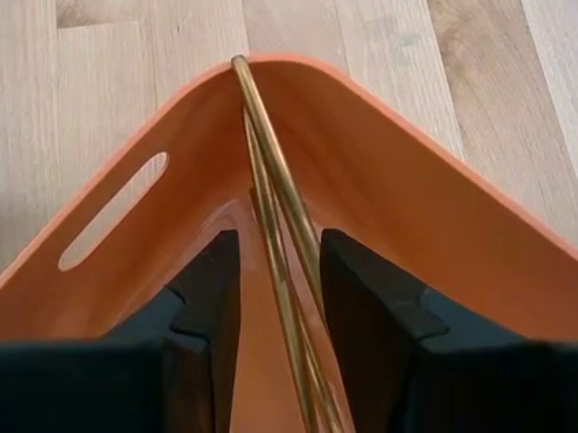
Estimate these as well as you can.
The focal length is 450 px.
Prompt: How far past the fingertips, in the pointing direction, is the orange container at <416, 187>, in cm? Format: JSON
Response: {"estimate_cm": 3.9}

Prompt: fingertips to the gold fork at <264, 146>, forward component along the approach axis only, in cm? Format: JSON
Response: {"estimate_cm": 2.5}

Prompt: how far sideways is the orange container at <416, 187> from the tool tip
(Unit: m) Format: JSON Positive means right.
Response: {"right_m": 0.048}

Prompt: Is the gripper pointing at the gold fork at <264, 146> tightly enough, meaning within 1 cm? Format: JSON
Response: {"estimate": false}

